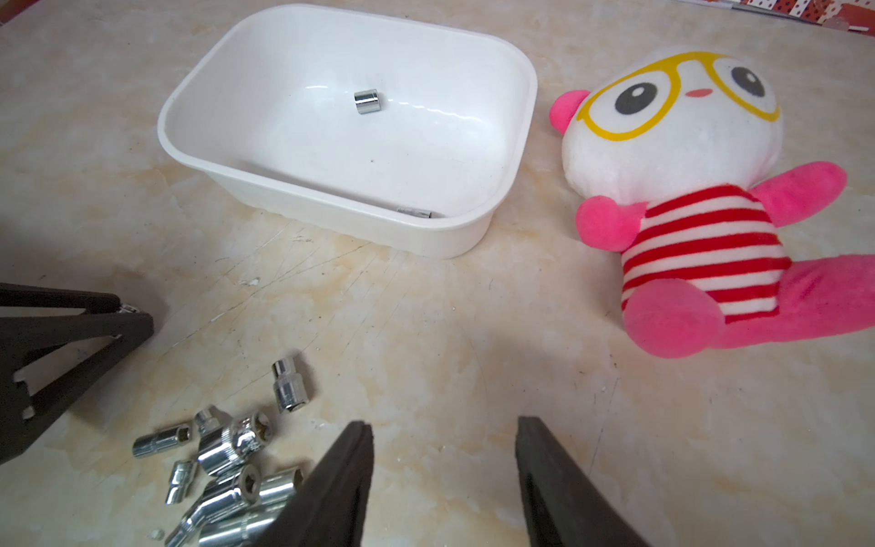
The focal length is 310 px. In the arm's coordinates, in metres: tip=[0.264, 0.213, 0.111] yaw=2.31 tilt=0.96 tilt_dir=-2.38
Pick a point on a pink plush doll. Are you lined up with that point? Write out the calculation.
Pink plush doll: pixel (686, 189)
Where the gripper would land if lowered vertically: (445, 445)
Gap right in the picture ≈ 0.134 m
Gap up in the picture ≈ 0.117 m
Picture right, in the arm's axes = (cos(yaw), sin(yaw)) = (cos(2.31), sin(2.31)) = (-0.674, 0.739)
Picture up, in the arm's axes = (-sin(yaw), cos(yaw)) = (-0.739, -0.674)
Move = gap right × picture right + gap up × picture up = 0.134 × (-0.674, 0.739) + 0.117 × (-0.739, -0.674) = (-0.177, 0.020) m
New position = tip + move = (0.264, 0.213) + (-0.177, 0.020) = (0.087, 0.233) m
Length of the move = √((-0.177)² + 0.020²) = 0.178 m
Lined up (within 0.02 m)? 0.178 ≥ 0.02, so no
